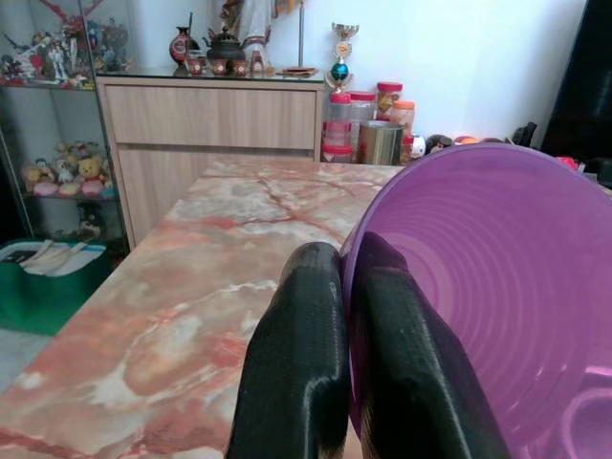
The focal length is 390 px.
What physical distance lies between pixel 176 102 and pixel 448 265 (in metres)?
0.998

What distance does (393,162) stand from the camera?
128.7cm

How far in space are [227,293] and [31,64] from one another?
134.5cm

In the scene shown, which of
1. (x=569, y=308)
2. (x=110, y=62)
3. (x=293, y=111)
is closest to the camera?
(x=569, y=308)

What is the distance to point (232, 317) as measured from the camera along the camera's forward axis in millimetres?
383

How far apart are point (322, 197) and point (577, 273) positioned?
60.0 centimetres

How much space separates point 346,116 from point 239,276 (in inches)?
35.38

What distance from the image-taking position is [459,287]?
0.141m

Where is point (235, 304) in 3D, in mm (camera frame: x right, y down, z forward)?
(-78, 80, 402)

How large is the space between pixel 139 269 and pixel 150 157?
27.25 inches

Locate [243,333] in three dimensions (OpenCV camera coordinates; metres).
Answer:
(-0.063, 0.099, 0.363)

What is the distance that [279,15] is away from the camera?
138.8cm

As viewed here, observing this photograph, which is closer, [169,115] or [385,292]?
[385,292]

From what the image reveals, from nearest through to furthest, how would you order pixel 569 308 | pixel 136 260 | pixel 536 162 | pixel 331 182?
pixel 536 162 < pixel 569 308 < pixel 136 260 < pixel 331 182

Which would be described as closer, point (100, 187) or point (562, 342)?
point (562, 342)

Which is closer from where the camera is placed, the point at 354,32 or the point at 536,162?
the point at 536,162

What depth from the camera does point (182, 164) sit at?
106.5cm

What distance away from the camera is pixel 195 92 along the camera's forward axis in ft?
3.211

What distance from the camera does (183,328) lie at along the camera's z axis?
366 mm

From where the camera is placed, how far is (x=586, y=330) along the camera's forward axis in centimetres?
11.2

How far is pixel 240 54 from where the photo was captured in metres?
1.053

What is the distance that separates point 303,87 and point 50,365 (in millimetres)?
824

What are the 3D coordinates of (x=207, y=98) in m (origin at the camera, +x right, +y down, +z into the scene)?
(-0.265, -0.333, 0.985)
